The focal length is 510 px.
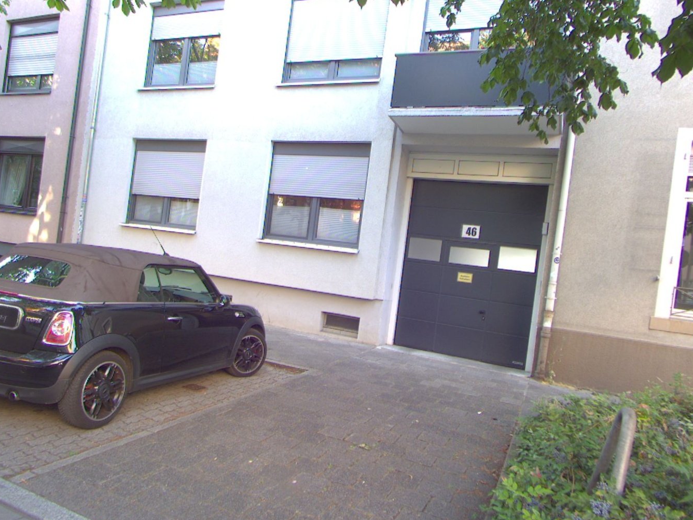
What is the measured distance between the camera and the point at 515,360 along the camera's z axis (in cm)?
877

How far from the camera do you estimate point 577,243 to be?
7.97 m

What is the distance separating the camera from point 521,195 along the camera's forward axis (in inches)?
352

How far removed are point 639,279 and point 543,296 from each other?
1.32m

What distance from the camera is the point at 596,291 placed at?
7815 mm

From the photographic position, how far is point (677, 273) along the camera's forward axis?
7538 millimetres

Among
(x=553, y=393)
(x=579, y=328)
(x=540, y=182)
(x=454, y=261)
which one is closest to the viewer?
(x=553, y=393)

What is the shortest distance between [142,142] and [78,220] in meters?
2.50

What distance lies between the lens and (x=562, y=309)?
7994mm

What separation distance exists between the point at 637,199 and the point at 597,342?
6.92ft

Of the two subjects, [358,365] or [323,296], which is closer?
[358,365]

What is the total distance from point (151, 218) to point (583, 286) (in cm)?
889

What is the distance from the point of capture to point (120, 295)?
4.41 metres

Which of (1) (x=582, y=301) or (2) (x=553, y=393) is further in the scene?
(1) (x=582, y=301)

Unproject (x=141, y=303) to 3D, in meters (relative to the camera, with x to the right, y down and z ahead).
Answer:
(-1.89, 0.39, 4.64)

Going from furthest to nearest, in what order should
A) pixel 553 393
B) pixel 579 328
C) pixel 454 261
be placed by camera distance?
pixel 454 261 → pixel 579 328 → pixel 553 393

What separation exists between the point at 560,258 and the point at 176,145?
8046 millimetres

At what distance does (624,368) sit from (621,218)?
211cm

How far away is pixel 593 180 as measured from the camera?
26.0 feet

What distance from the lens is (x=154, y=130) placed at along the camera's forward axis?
11329mm

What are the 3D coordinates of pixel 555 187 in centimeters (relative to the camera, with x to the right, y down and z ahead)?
(345, -115, 864)

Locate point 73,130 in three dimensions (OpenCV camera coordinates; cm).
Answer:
(-658, -299, 1219)
